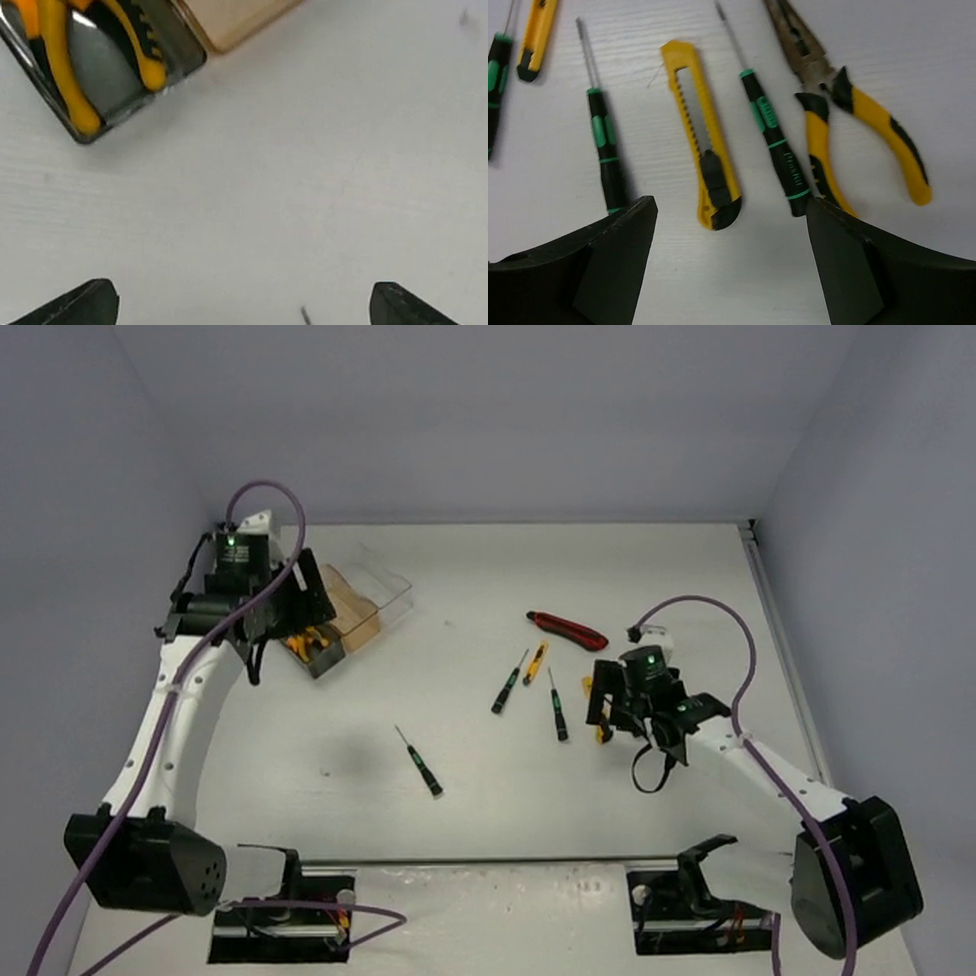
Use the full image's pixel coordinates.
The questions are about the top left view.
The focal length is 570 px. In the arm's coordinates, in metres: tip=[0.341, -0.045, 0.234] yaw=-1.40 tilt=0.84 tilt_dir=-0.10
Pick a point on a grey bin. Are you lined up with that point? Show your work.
Grey bin: at (88, 132)
Spot straight below the gripper: (161, 227)
Gap right in the picture: about -0.041 m
Gap up in the picture: about 0.054 m
Picture right, in the arm's axes = (cos(yaw), sin(yaw)) = (cos(-1.40), sin(-1.40)) = (0.170, -0.985)
Picture up, in the arm's axes = (-sin(yaw), cos(yaw)) = (0.985, 0.170)
Move = gap right * picture right + gap up * picture up = -0.041 * (0.170, -0.985) + 0.054 * (0.985, 0.170) = (0.046, 0.050) m
Target = tip + move = (0.341, -0.045) + (0.046, 0.050) = (0.387, 0.005) m
Distance to move = sqrt(0.046^2 + 0.050^2) = 0.068 m
Lined up (within 0.02 m)? 0.068 >= 0.02, so no
